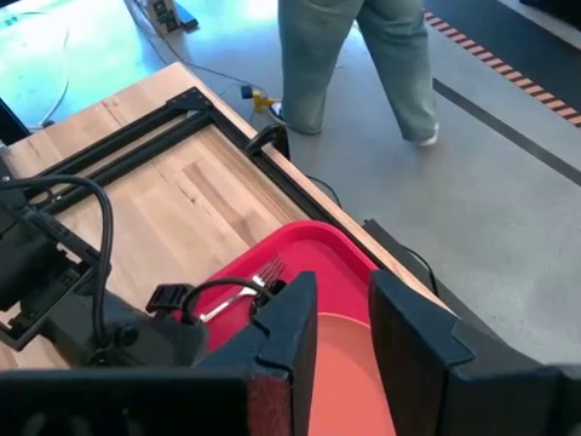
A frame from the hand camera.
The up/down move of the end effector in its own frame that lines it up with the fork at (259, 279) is 21 cm down.
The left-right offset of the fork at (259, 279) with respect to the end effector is 8 cm left.
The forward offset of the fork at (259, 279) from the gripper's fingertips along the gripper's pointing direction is 37 cm.
